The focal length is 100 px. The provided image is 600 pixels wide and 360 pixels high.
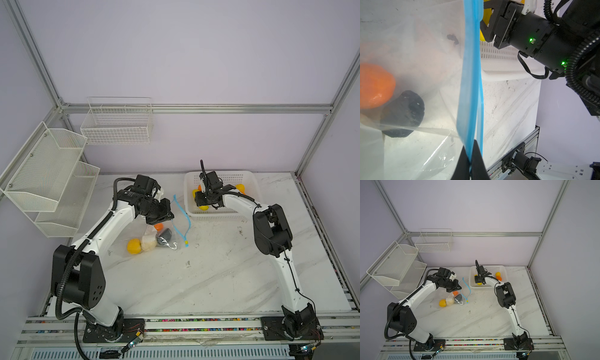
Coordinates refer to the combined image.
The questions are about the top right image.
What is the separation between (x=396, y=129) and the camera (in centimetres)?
18.2

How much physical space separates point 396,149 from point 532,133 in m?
0.71

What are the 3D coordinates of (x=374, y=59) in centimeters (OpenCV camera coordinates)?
(-17.2, -4.6, 14.9)

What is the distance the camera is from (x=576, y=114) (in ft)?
1.98

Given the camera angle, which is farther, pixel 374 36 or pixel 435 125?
pixel 435 125

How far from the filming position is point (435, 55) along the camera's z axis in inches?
8.33

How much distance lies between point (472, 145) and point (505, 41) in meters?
0.17

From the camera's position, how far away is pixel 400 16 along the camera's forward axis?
0.532ft

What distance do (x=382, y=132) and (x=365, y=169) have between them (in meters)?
0.06

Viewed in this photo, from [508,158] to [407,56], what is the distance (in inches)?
21.90

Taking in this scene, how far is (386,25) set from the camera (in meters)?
0.15

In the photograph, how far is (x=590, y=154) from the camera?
0.59m

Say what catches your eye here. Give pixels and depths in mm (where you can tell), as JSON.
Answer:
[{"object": "light-blue zipper", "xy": [471, 62]}, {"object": "orange ball", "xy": [365, 85], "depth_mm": 142}]

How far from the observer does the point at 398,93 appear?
17.7cm

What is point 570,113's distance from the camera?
0.62 meters

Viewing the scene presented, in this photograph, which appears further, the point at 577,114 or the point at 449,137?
the point at 577,114

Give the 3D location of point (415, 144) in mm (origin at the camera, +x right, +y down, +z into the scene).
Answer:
(-143, 114, 214)

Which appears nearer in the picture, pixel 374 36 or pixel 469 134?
pixel 469 134
